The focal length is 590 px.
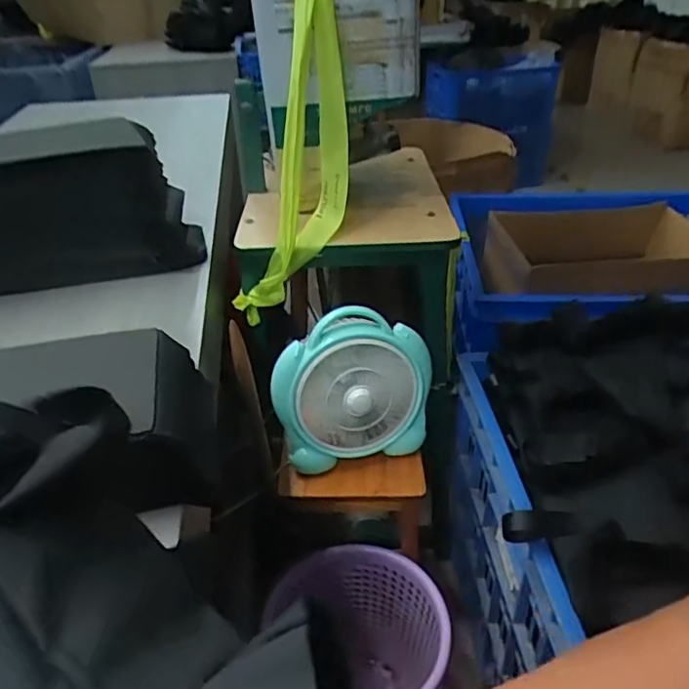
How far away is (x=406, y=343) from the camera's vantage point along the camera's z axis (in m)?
0.854

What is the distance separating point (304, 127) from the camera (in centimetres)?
85.7

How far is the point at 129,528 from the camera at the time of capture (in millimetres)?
322

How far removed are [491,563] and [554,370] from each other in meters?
0.345

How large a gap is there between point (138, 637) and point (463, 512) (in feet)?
3.070

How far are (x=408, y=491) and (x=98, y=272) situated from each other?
21.12 inches

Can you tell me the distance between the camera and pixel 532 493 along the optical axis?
736 mm

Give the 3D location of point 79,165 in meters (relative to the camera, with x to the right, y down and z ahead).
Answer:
(-0.318, -0.215, 0.713)

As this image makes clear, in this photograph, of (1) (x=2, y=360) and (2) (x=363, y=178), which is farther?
(2) (x=363, y=178)

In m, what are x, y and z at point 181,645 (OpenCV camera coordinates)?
(-0.075, 0.137, 0.271)

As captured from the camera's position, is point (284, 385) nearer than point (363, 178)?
Yes

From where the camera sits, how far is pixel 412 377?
2.854ft

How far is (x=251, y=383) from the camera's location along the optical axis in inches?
30.66

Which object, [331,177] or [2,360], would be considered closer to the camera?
[2,360]

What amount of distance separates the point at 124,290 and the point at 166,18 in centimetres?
203.7

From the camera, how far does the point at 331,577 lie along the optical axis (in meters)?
0.979

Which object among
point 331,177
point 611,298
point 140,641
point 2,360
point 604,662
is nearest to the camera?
point 140,641

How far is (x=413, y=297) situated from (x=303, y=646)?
0.894 meters

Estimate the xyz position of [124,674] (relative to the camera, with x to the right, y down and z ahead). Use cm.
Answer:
(-9.4, 14.1, 25.4)

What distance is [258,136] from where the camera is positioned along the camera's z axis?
100.4cm

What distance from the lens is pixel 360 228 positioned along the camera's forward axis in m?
0.881

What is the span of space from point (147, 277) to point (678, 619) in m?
0.708

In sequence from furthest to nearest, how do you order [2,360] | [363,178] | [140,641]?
[363,178] > [2,360] > [140,641]
